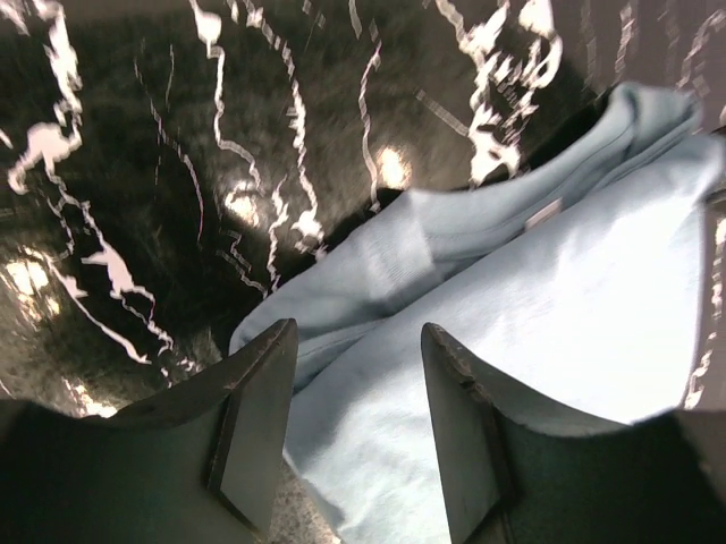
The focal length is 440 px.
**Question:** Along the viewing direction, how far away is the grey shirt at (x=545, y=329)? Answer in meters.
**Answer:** about 0.20 meters

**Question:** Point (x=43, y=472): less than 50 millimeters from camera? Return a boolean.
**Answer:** true

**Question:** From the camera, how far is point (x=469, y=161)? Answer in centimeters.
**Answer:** about 19 centimeters

